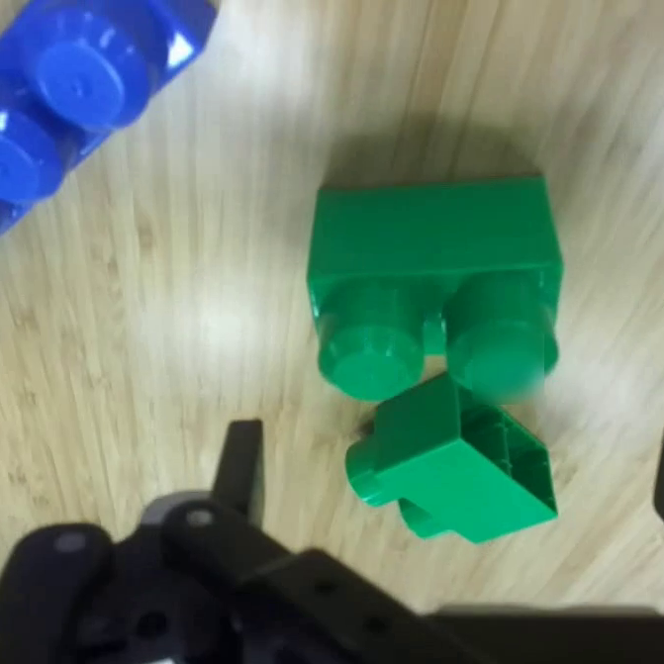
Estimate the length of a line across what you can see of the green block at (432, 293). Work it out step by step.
Actual size ≈ 6.1 cm
Edges: (311, 301), (560, 286)
Size in pixels = √((560 − 311)² + (301 − 286)²) = 249 px
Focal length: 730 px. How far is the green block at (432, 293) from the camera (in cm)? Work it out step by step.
Distance from the camera = focal length × actual size / size in pixels = 730 × 6.1 / 249 = 17.9 cm
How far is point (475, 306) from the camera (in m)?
0.17
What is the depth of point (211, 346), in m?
0.26
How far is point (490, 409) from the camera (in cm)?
25.5
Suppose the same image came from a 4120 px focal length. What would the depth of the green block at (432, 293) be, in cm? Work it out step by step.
Distance from the camera = focal length × actual size / size in pixels = 4120 × 6.1 / 249 = 100.9 cm
